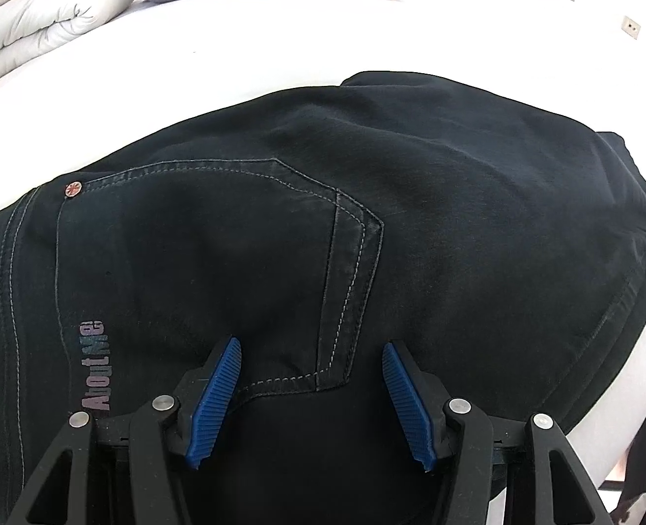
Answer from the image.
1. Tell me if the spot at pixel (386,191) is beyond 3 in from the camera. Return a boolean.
true
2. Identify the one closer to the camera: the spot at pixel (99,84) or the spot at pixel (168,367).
spot at pixel (168,367)
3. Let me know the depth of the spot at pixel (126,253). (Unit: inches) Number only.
5.3
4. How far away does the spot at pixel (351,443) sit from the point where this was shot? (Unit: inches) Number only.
4.3
